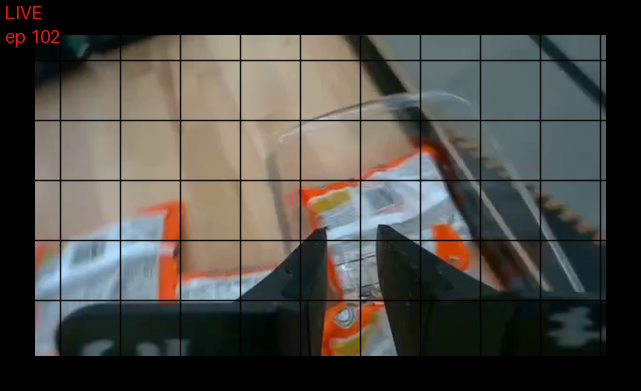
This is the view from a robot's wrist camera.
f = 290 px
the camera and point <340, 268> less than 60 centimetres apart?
yep
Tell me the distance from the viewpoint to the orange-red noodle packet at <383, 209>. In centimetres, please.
~25.5 centimetres
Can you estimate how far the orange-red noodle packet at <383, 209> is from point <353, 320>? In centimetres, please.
~9.6 centimetres
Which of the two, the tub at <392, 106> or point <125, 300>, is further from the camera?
the tub at <392, 106>
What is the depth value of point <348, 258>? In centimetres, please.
~24.4 centimetres
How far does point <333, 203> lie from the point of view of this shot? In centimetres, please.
~26.4 centimetres
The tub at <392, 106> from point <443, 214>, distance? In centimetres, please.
~14.3 centimetres
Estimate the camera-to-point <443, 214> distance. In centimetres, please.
~24.2 centimetres
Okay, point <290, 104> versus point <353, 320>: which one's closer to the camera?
point <353, 320>
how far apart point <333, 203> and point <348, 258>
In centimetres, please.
~5.1 centimetres
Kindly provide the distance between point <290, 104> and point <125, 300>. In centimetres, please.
~25.4 centimetres
